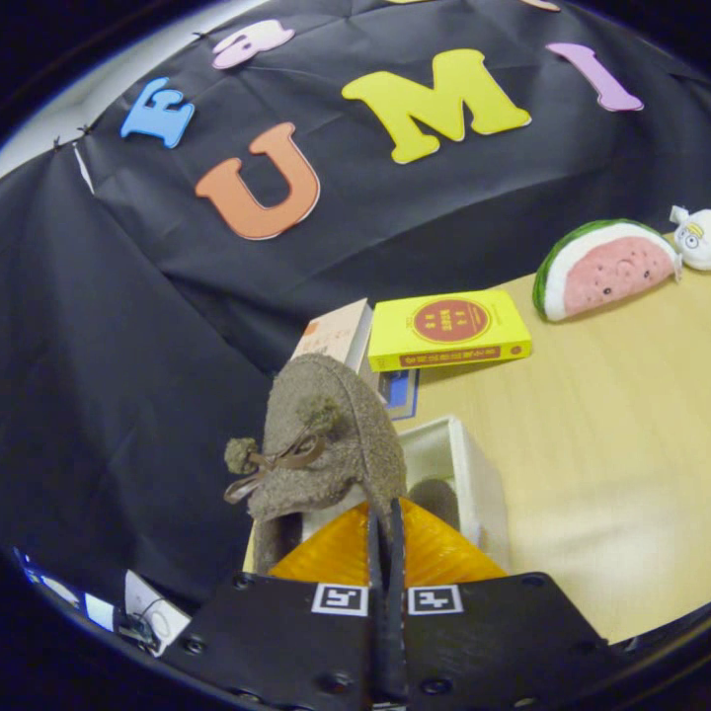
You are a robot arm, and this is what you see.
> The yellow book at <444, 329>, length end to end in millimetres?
Maybe 261 millimeters.
